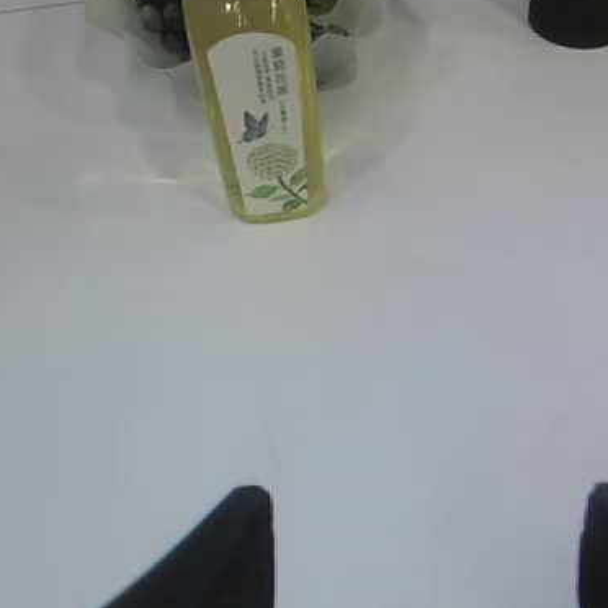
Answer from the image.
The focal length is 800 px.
Pointing the fingers straight at the bottle at pixel (242, 7) calls for a shift of 0.086 metres to the left and 0.078 metres up.
Measured along the approach axis, the fingertips are short of the bottle at pixel (242, 7) by 0.317 metres.
